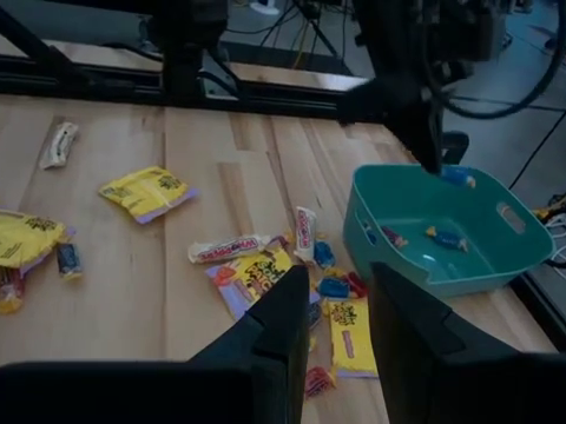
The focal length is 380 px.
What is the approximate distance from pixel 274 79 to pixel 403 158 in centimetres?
27.4

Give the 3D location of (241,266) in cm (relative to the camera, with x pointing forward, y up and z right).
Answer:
(36.4, -5.2, -3.9)

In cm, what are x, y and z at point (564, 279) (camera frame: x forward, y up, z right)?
(177.4, -32.2, 133.7)

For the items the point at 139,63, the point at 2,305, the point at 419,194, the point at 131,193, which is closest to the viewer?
the point at 2,305

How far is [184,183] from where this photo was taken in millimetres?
438

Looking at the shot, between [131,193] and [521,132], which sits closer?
[131,193]

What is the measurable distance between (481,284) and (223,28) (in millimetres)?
444

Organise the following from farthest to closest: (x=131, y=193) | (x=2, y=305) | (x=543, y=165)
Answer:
(x=543, y=165), (x=131, y=193), (x=2, y=305)

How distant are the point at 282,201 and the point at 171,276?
166 millimetres

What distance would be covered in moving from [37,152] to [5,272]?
18.1 cm

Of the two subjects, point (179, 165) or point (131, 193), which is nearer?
point (131, 193)

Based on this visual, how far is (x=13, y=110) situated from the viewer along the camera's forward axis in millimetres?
487

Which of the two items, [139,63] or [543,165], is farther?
[543,165]

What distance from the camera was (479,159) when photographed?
2.48 metres

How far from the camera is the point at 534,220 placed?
1.362ft

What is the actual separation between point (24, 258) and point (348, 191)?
36.3 centimetres

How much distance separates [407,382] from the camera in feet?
0.24

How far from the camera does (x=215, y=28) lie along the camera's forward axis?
50.5cm

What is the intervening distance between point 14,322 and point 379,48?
372 millimetres

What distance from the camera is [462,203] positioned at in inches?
19.19

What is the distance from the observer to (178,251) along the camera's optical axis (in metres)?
0.38

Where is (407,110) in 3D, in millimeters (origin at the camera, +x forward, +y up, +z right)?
(347, 93, 113)

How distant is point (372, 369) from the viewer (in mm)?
327
